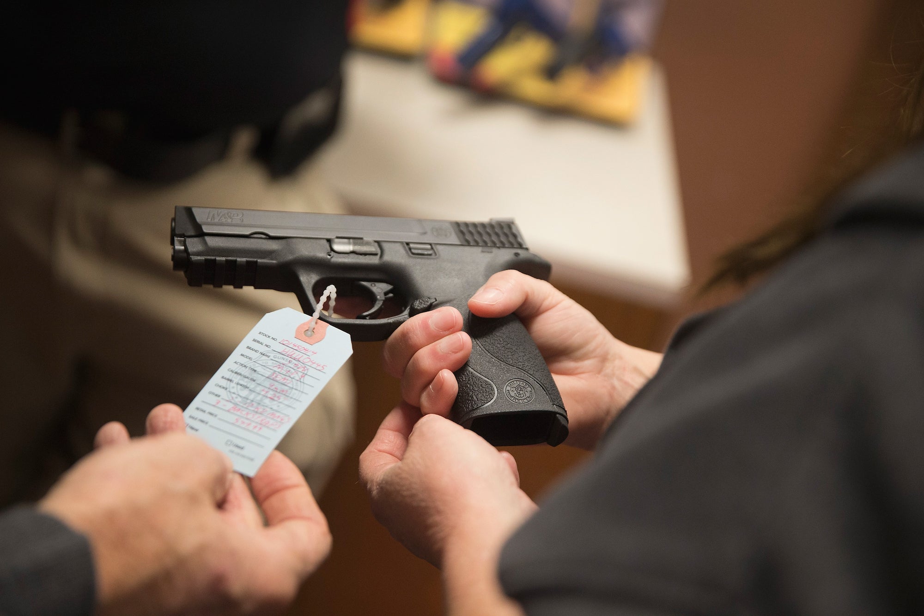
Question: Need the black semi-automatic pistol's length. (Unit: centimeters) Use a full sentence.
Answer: From one end to the other, the black semi-automatic pistol is roughly 21.8cm.

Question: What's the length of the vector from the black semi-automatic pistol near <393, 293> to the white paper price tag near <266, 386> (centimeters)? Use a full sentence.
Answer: The segment joining the black semi-automatic pistol near <393, 293> and the white paper price tag near <266, 386> has a length of 11.0cm.

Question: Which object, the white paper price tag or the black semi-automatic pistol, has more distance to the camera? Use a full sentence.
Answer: Comparing how far the white paper price tag and the black semi-automatic pistol are from the camera, the farther is the black semi-automatic pistol.

